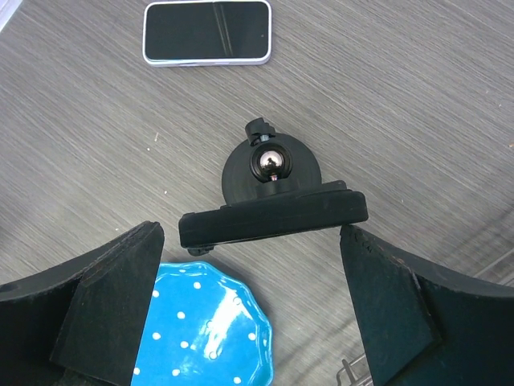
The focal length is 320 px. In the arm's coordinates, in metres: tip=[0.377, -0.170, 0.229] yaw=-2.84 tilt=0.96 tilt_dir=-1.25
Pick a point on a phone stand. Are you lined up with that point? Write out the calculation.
Phone stand: pixel (300, 205)
Where the gripper would land if lowered straight down: (259, 226)
Error right in the image ≈ 0.020 m
Error up in the image ≈ 0.011 m
Image right, in the arm's axes = (cos(yaw), sin(yaw)) = (cos(-2.84), sin(-2.84)) = (-0.955, -0.297)
Image up, in the arm's axes = (-sin(yaw), cos(yaw)) = (0.297, -0.955)
Move = error right × image right + error up × image up = 0.020 × (-0.955, -0.297) + 0.011 × (0.297, -0.955) = (-0.016, -0.016) m
Goal = tip + move = (0.377, -0.170) + (-0.016, -0.016) = (0.361, -0.186) m
Distance to move = √((-0.016)² + (-0.016)²) = 0.023 m
Lined up (within 0.02 m)? 0.023 ≥ 0.02, so no
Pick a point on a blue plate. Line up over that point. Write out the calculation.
Blue plate: pixel (207, 334)
Where the gripper would land if lowered straight down: (259, 226)
Error right in the image ≈ -0.058 m
Error up in the image ≈ -0.119 m
Image right, in the arm's axes = (cos(yaw), sin(yaw)) = (cos(-2.84), sin(-2.84)) = (-0.955, -0.297)
Image up, in the arm's axes = (-sin(yaw), cos(yaw)) = (0.297, -0.955)
Move = error right × image right + error up × image up = -0.058 × (-0.955, -0.297) + (-0.119) × (0.297, -0.955) = (0.020, 0.131) m
Goal = tip + move = (0.377, -0.170) + (0.020, 0.131) = (0.397, -0.039) m
Distance to move = √(0.020² + 0.131²) = 0.133 m
Lined up before the move (within 0.02 m)? 0.133 ≥ 0.02, so no
